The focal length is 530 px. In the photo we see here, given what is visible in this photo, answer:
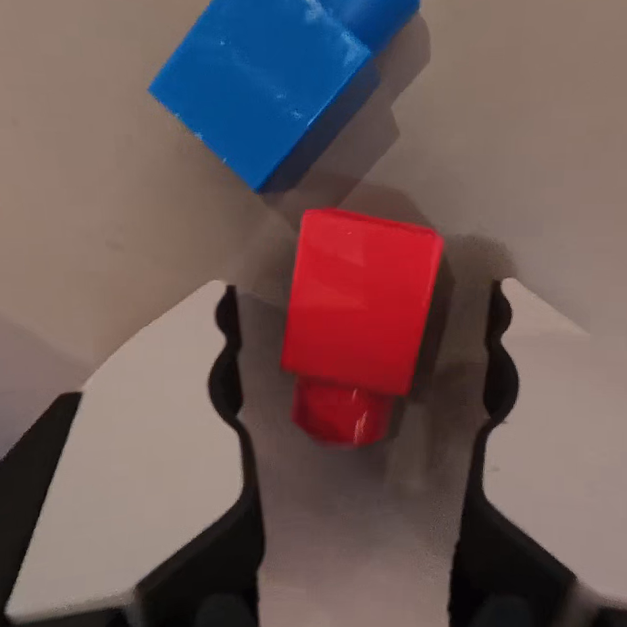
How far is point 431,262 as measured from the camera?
0.373 feet

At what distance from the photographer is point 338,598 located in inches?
6.85

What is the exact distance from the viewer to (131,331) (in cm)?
16.6

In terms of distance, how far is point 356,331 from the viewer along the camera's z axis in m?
0.12

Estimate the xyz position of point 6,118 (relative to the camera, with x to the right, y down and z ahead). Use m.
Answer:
(-0.083, -0.053, 0.158)

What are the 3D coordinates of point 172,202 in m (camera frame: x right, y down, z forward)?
(-0.038, -0.031, 0.155)

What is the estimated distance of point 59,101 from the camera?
0.506ft

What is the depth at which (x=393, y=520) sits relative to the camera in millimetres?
164

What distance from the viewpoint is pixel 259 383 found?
0.16 metres

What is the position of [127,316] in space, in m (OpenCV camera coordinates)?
(-0.054, 0.001, 0.165)

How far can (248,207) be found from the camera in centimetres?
15.1

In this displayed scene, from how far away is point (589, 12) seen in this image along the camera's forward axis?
0.12 m

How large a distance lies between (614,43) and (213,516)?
138 millimetres
